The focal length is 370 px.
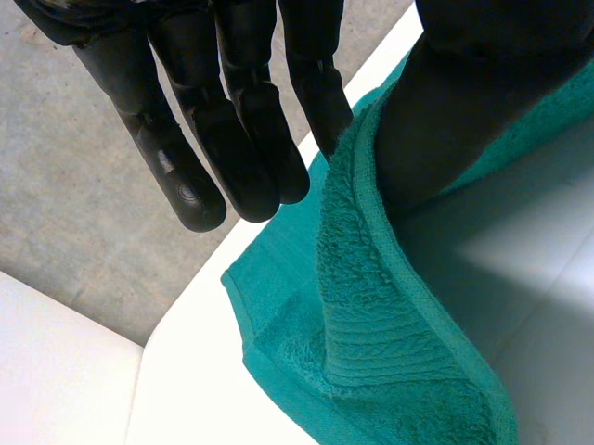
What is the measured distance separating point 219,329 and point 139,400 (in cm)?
17.4

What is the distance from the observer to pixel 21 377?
0.43 metres

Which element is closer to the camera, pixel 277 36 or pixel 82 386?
pixel 82 386

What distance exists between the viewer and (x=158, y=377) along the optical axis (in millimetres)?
486

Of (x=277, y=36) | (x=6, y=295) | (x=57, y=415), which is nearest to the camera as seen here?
(x=57, y=415)

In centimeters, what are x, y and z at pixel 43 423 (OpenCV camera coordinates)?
(-28.3, 22.0, 40.2)

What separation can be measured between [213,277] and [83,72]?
0.37m

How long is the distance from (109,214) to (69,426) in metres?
0.31

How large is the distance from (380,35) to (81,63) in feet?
1.65

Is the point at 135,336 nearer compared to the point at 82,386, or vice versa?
the point at 82,386

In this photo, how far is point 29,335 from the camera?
1.580 feet

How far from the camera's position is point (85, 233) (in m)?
0.59

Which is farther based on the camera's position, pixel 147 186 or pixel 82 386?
pixel 147 186

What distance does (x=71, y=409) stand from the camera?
1.437 feet

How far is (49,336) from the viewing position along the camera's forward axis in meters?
0.51

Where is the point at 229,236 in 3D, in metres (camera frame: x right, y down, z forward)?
(-0.120, 0.020, 0.640)

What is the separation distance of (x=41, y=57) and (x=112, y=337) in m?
0.44

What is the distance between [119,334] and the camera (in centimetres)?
63.6

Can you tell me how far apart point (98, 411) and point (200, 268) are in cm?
26.5

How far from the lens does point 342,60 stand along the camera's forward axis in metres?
0.66

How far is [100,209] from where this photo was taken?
1.927 feet

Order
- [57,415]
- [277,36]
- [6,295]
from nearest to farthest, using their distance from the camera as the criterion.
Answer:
[57,415] < [6,295] < [277,36]

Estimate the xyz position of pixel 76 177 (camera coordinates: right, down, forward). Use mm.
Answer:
(-347, -76, 568)
